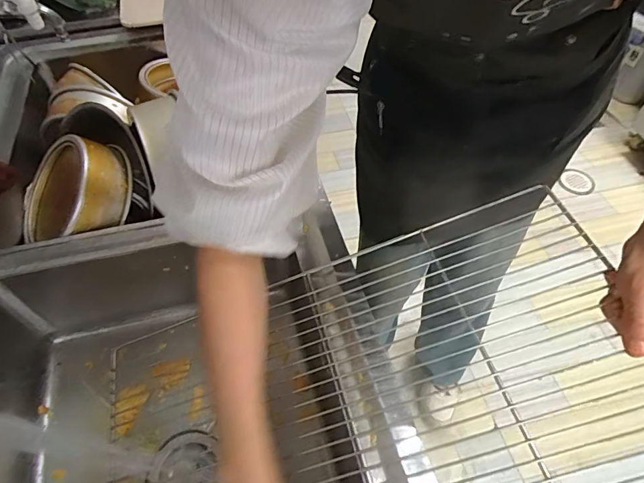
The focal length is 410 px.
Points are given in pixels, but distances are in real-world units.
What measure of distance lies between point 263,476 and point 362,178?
0.47 metres

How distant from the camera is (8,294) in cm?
53.8

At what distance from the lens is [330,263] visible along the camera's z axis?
1.744 ft

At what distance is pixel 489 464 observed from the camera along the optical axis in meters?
0.38

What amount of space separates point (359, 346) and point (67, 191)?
553mm

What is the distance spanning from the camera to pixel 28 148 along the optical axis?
0.67m

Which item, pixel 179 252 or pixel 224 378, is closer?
pixel 224 378

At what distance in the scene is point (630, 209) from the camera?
1.62 metres

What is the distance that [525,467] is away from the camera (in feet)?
1.23

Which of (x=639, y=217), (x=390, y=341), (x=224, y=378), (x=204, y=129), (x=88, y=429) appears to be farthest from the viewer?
(x=639, y=217)

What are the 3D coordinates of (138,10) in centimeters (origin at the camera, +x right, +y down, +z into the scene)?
(-41.2, -51.4, 88.6)

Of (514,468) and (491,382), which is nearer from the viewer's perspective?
(514,468)

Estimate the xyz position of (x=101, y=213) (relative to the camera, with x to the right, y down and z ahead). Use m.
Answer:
(-0.318, -0.040, 0.568)

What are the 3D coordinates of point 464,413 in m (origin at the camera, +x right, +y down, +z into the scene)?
(0.136, 0.167, 0.409)

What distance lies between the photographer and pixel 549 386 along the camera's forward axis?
399 millimetres

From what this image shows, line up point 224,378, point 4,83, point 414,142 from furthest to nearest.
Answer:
point 4,83 > point 414,142 > point 224,378

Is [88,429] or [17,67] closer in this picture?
[88,429]

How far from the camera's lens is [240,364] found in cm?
36.6

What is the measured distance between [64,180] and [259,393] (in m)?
0.54

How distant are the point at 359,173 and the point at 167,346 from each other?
42.8cm

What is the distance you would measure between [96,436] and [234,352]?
0.38 meters

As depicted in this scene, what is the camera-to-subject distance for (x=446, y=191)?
60.7 cm

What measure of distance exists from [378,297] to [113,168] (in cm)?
42.5
